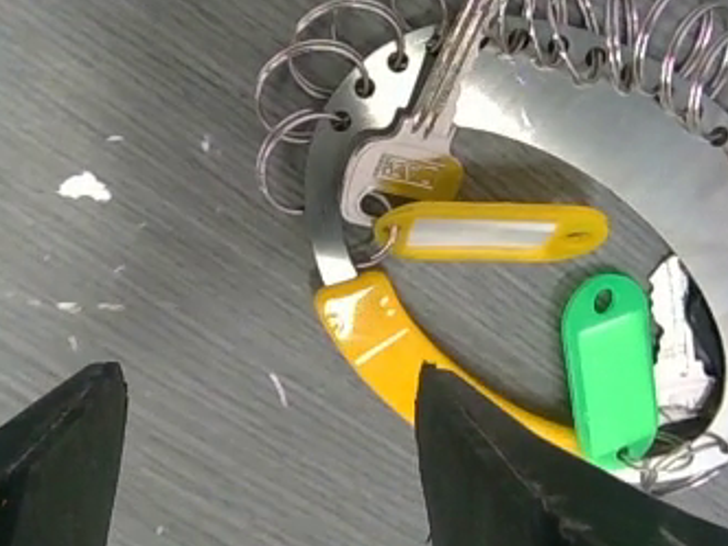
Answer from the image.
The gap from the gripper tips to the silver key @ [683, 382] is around 4.5 inches.
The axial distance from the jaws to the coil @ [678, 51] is 2.6 inches.
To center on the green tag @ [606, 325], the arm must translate right.
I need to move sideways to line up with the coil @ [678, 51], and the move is 3.3 inches right.
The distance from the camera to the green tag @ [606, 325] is 7.6 inches.
